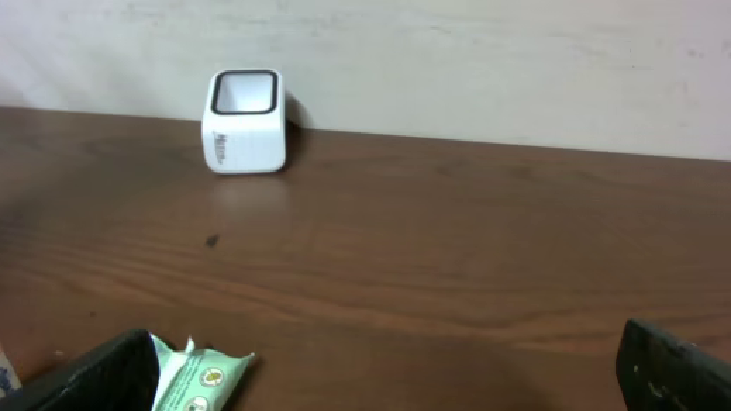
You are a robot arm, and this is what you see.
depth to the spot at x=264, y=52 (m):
0.592
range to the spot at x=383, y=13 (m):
0.544
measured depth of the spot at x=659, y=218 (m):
0.451
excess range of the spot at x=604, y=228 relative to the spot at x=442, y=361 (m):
0.133
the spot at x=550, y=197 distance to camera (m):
0.484
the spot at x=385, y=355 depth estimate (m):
0.305
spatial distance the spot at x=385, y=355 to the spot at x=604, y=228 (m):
0.266
